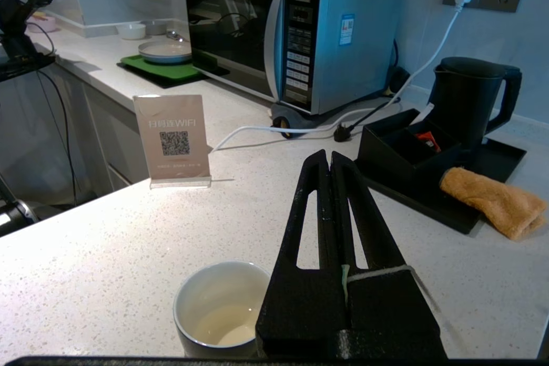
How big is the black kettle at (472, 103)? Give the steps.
Real size ≈ 18.6 cm
Edge pixels: (461, 158), (481, 60)
Size in the image = sqrt((481 - 461)^2 + (158 - 60)^2) = 100 px
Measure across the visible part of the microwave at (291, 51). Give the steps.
Real size ≈ 55.7 cm
Edge pixels: (192, 51), (392, 51)
Size in the image = 392 - 192 = 200 px
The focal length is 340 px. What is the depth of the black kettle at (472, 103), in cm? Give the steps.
Distance = focal length * real size / size in the image = 340 * 18.6 / 100 = 63.2 cm
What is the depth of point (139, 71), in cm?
105.4
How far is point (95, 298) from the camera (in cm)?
40.0
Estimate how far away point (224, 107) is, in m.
0.87
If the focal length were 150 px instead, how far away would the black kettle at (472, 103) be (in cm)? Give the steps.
Distance = focal length * real size / size in the image = 150 * 18.6 / 100 = 27.9 cm
